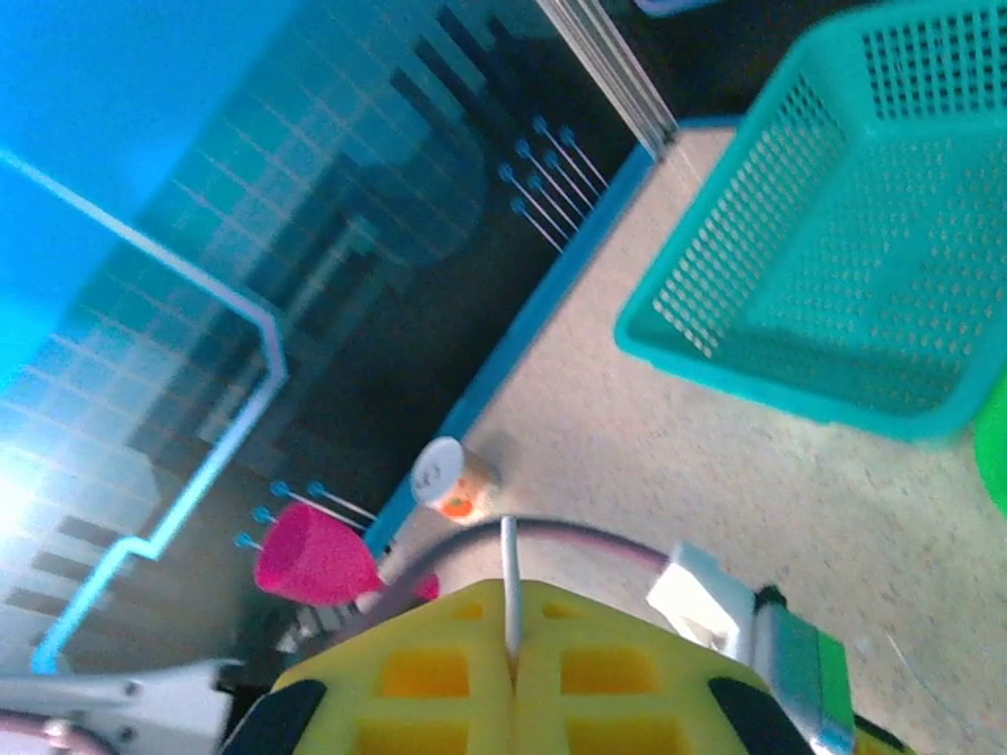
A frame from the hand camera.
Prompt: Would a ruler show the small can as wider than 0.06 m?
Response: yes

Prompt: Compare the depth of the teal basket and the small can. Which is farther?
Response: small can

